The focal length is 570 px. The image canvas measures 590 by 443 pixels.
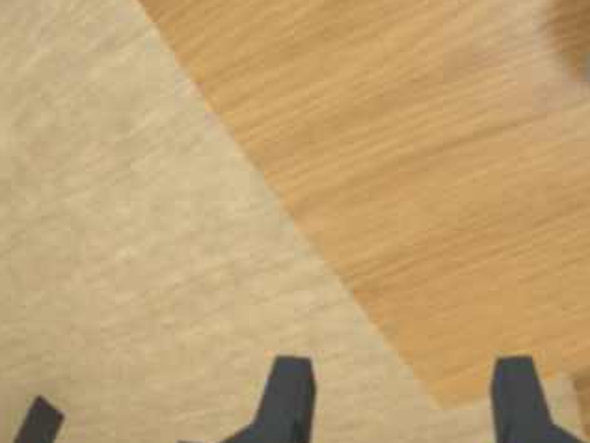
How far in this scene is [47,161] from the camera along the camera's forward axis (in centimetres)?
145.8

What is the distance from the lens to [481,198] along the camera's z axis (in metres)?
0.31

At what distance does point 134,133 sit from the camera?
4.445 ft

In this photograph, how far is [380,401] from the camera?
185.5cm

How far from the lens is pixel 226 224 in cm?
147.9

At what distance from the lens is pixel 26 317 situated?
1916 mm

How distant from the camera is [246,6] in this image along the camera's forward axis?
0.27 metres

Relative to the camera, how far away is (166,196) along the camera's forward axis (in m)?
1.46

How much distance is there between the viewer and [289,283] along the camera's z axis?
1573mm

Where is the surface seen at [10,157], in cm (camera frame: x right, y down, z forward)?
(-81.8, -16.4, 147.6)
